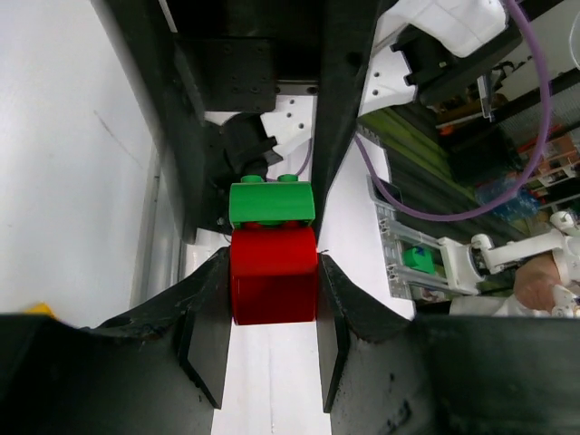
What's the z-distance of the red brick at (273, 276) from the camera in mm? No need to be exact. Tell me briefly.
About 130 mm from the camera.
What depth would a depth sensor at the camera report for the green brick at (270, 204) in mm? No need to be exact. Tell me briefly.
About 133 mm.
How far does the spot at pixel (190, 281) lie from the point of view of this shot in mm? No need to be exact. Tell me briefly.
About 106 mm from the camera.
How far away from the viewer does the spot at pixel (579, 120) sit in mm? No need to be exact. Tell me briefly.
That's 3486 mm.
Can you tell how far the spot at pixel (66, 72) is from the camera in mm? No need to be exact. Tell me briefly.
479 mm, roughly.
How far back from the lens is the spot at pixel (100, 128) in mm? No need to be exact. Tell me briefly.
It's roughly 485 mm from the lens.
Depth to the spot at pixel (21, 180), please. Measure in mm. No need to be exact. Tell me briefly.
It's 398 mm away.
